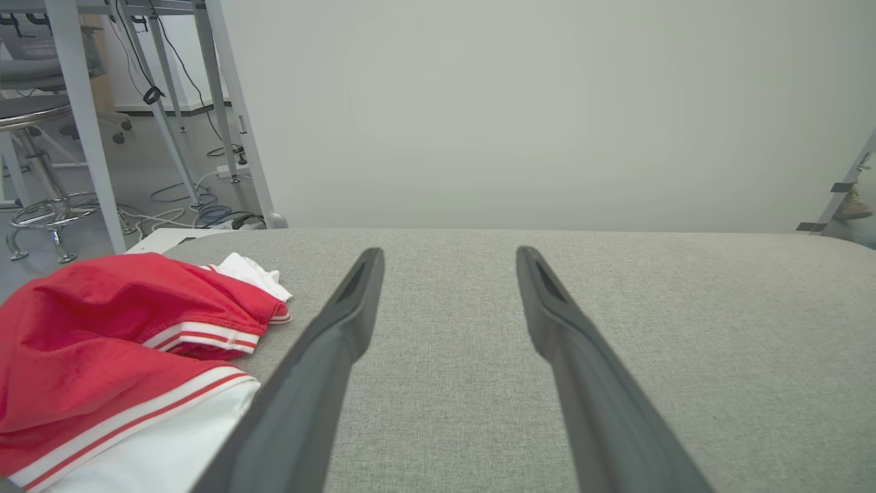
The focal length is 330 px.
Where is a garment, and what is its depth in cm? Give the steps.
Pixel: (105, 322)
Endpoints: (78, 262), (159, 422)
Apparent size = √((159 - 78)² + (422 - 262)²) = 179 px
Physical size ≈ 11.8 cm
Distance = focal length × physical size / apparent size = 330 × 11.8 / 179 = 21.8 cm
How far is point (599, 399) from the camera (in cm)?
6.0
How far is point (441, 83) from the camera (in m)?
0.58
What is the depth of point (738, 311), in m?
0.33
